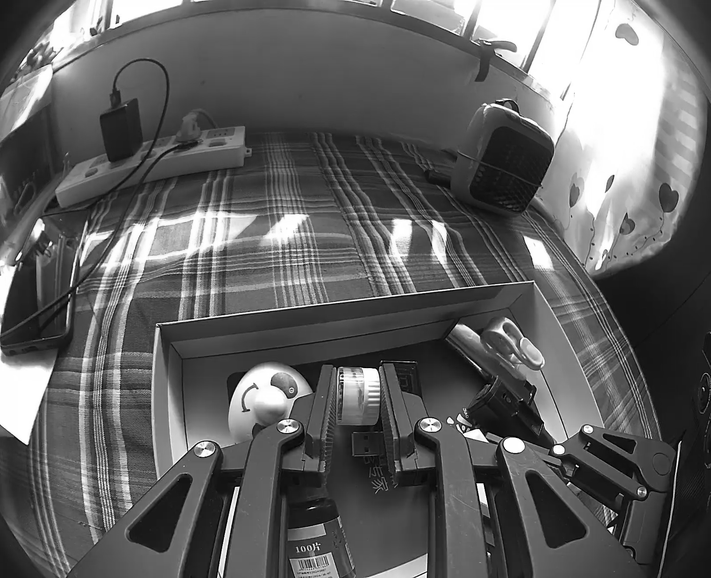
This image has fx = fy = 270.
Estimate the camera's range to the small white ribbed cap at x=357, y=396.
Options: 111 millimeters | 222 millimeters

111 millimeters

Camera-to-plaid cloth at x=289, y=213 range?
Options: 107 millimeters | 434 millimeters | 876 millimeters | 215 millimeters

215 millimeters

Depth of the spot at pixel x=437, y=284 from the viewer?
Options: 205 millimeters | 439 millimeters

205 millimeters

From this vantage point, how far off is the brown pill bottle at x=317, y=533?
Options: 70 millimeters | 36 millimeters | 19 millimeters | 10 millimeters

70 millimeters

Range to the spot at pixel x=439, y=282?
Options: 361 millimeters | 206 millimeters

206 millimeters

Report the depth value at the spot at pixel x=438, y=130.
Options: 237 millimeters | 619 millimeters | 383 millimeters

383 millimeters

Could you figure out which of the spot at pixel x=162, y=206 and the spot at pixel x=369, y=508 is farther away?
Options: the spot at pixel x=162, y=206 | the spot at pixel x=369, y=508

the spot at pixel x=162, y=206

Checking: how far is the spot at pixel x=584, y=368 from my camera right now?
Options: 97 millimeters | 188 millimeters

188 millimeters

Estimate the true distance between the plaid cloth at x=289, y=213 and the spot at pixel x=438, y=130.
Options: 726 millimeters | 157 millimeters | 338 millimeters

338 millimeters

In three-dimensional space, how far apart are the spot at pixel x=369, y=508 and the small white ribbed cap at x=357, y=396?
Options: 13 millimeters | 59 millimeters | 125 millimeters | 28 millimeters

59 millimeters

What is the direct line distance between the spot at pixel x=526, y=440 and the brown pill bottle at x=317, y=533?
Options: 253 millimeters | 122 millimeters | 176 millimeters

122 millimeters

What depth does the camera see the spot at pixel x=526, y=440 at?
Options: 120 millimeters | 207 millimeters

120 millimeters

